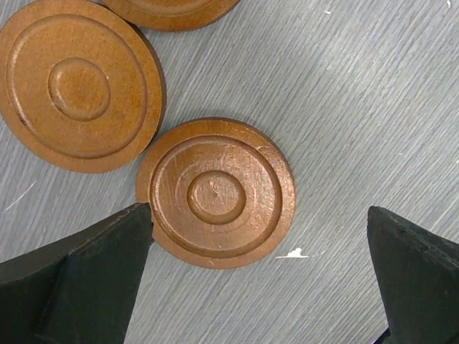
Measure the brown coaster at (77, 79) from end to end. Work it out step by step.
Physical span ≈ 10.9 cm
Opposite edges: (10, 18), (142, 149)
Span in pixels = √((142 - 10)² + (149 - 18)²) = 186 px
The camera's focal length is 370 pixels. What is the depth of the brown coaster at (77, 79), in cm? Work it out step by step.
Distance from the camera = focal length × physical span / span in pixels = 370 × 10.9 / 186 = 21.7 cm
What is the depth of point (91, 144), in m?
0.244
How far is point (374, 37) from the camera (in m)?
0.224
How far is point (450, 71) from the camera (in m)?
0.229
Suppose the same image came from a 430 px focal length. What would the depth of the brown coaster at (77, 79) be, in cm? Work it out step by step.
Distance from the camera = focal length × physical span / span in pixels = 430 × 10.9 / 186 = 25.2 cm
